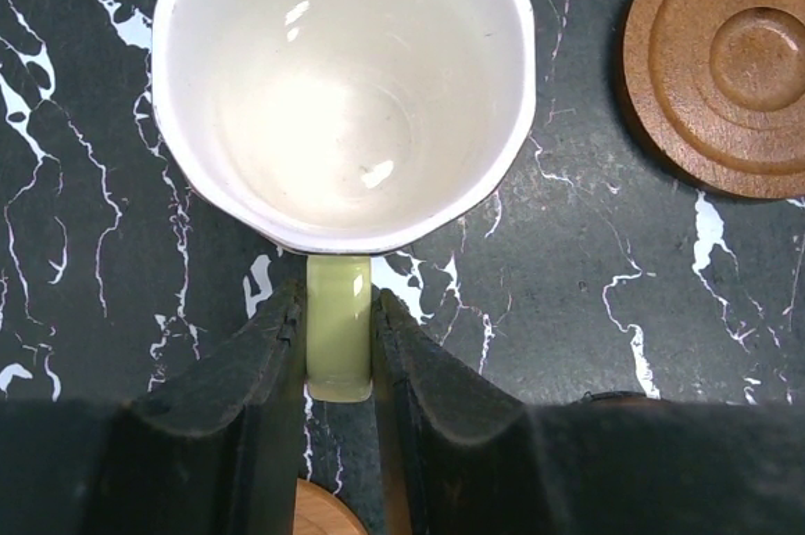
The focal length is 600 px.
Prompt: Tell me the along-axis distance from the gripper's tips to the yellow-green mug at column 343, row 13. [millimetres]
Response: 56 mm

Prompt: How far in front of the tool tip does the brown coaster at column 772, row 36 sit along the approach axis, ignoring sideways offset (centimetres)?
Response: 12.3 cm

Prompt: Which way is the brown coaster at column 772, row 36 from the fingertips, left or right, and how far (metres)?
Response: 0.168 m right

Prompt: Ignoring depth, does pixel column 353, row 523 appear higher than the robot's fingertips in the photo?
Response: no

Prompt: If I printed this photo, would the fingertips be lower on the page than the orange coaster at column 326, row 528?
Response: no

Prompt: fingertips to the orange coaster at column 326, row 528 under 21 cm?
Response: yes

